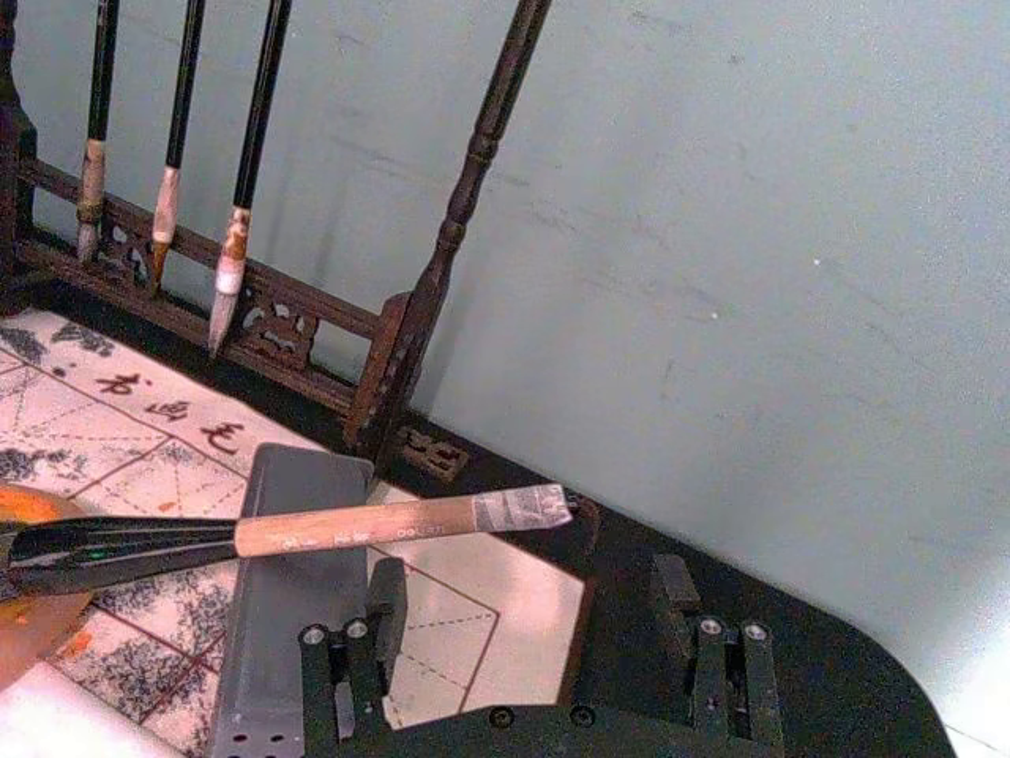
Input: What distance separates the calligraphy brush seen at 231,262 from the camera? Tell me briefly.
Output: About 12.1 inches.
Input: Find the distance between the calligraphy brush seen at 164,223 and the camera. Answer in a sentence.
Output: I'd estimate 12.2 inches.
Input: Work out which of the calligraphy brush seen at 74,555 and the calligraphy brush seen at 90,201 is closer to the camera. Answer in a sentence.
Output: The calligraphy brush seen at 74,555 is the nearer one.
